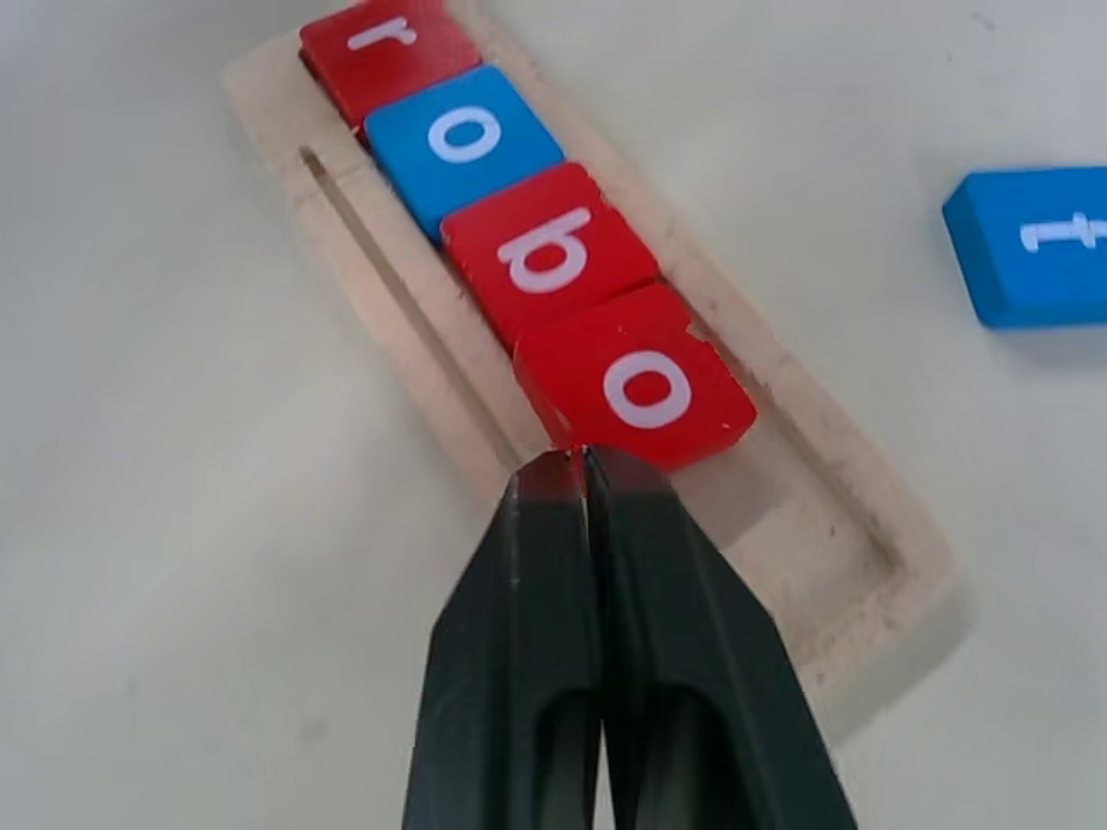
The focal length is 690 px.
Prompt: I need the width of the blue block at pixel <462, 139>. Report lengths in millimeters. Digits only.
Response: 32

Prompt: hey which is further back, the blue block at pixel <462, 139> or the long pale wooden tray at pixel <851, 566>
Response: blue block

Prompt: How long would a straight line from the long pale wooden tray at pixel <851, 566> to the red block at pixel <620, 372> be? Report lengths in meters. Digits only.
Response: 0.050

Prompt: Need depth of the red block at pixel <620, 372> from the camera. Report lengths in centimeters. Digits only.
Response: 11.4

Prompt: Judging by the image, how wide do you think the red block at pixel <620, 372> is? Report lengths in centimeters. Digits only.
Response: 3.1

